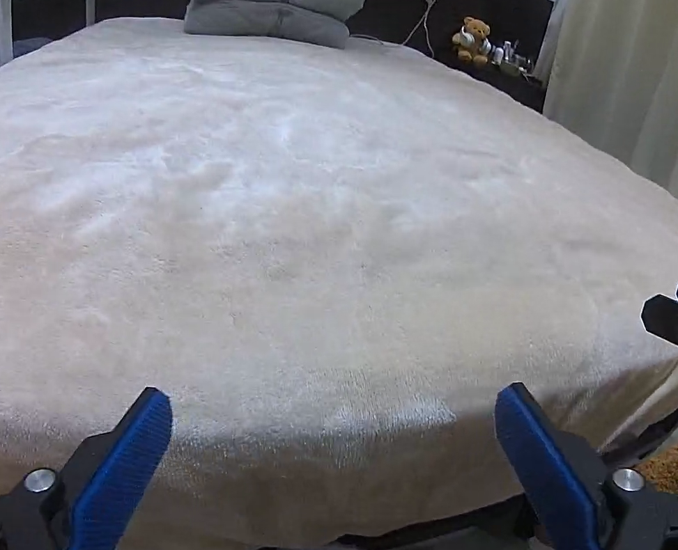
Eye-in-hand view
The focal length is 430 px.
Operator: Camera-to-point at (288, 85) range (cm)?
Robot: Approximately 62.2 cm.
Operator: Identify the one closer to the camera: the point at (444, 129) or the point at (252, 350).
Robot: The point at (252, 350).
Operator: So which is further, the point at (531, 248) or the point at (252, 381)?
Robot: The point at (531, 248).
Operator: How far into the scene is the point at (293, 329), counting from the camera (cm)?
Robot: Approximately 23.3 cm.
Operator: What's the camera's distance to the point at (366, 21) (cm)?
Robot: Approximately 183.8 cm.
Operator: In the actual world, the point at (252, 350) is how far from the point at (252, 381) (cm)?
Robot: Approximately 1.7 cm.
